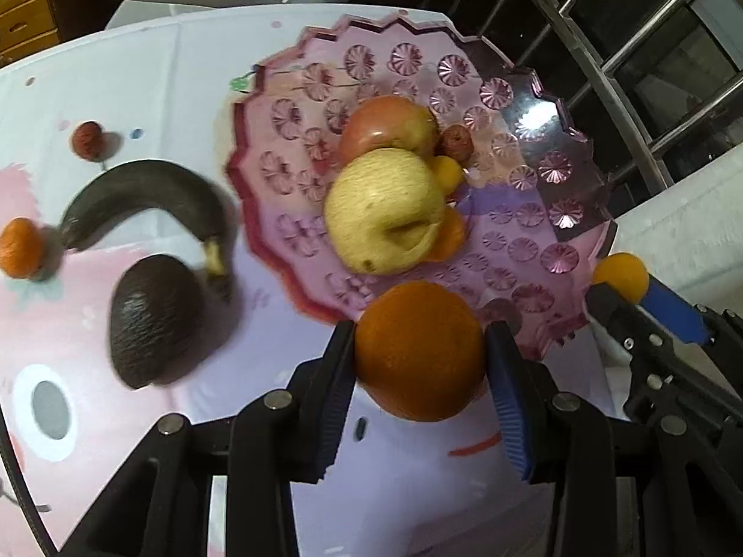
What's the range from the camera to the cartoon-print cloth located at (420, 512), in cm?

I'd say 19.7 centimeters.

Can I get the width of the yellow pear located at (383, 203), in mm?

63 millimeters or so.

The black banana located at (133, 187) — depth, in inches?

It's roughly 7.4 inches from the lens.

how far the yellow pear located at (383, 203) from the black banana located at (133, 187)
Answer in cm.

My estimate is 17.0 centimeters.

